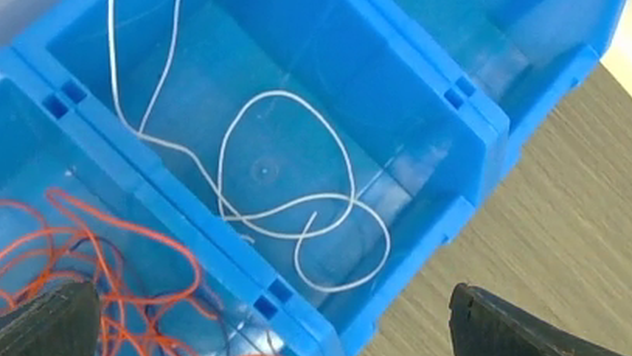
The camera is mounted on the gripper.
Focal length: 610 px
What is the remaining forward travel for the fingers to reach the blue bin @ (274, 19)?
Looking down the gripper's axis, the fingertips are behind the blue bin @ (274, 19) by 26.4 cm.

